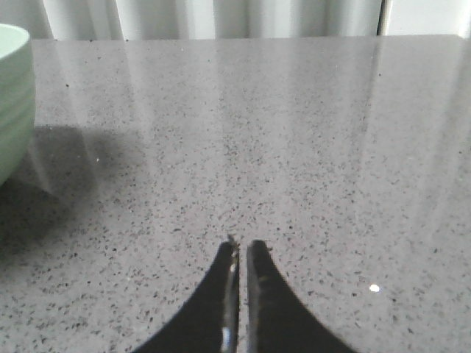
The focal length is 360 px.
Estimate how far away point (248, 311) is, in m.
0.089
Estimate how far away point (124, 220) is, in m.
0.222
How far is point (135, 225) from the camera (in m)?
0.218
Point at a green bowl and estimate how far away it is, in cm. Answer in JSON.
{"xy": [17, 75], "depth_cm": 19.6}
